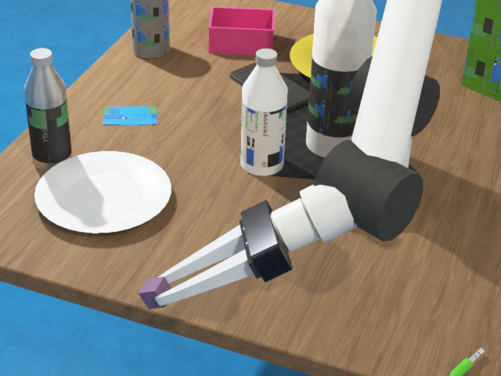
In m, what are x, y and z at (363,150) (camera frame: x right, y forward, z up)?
(0.126, 1.140, 0.041)

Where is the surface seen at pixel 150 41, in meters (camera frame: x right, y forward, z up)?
(-0.174, 1.778, 0.254)

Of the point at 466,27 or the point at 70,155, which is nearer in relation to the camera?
the point at 70,155

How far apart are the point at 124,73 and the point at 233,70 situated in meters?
0.188

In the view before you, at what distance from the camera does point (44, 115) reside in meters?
1.470

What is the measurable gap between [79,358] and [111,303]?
82.6 cm

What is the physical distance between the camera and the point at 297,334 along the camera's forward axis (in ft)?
4.164

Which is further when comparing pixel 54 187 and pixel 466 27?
pixel 466 27

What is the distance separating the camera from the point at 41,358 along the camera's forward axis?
2.095m

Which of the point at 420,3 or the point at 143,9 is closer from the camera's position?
the point at 420,3

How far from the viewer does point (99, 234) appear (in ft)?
4.640

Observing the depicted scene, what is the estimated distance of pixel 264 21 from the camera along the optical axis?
1.870m

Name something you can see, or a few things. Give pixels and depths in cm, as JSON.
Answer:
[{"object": "plug", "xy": [466, 364], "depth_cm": 122.0}, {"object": "bottle", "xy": [264, 117], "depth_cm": 147.0}]

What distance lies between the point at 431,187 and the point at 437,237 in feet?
0.385

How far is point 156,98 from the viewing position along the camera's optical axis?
5.581 feet

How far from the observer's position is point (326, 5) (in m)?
1.443

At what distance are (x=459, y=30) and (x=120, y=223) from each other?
2.119 meters

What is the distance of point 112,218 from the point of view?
1.438 metres
